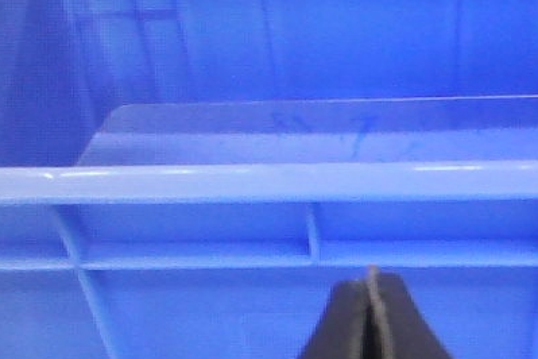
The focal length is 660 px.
Q: Along the viewing direction, how far away is the blue crate at <502, 91>?
A: It's 51 cm away.
Q: Gripper pointing at the blue crate at <502, 91> with under 5 cm of offset from its axis?
A: Nope.
